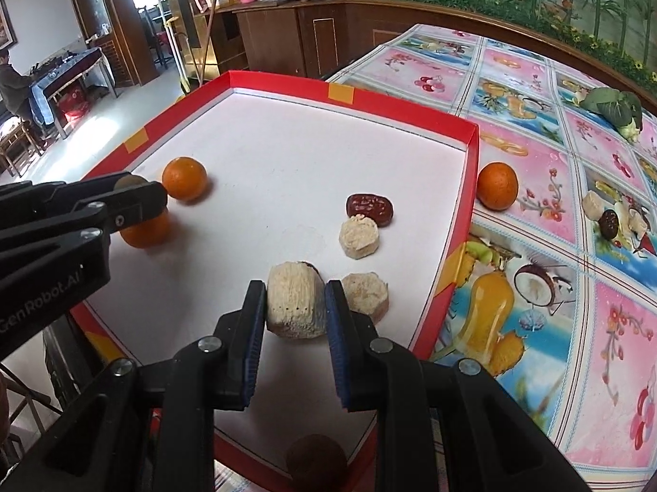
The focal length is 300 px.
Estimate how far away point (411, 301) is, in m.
0.14
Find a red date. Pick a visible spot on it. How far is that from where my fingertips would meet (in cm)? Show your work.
Where the fingertips would meet: at (295, 297), depth ≈ 12.9 cm
Red date: at (370, 207), depth ≈ 16.1 cm
Forward = object depth - fingertip depth = 16.1 - 12.9 = 3.2 cm
Right of the fingertips ≈ 4.2 cm
Down from the fingertips ≈ -4.1 cm
Total distance = sqrt(forward^2 + right^2 + down^2) = sqrt(3.2^2 + 4.2^2 + (-4.1)^2) = 6.7 cm
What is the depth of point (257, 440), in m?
0.10
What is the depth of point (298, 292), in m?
0.11
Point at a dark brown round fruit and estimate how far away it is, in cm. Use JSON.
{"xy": [316, 458], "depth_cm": 8.4}
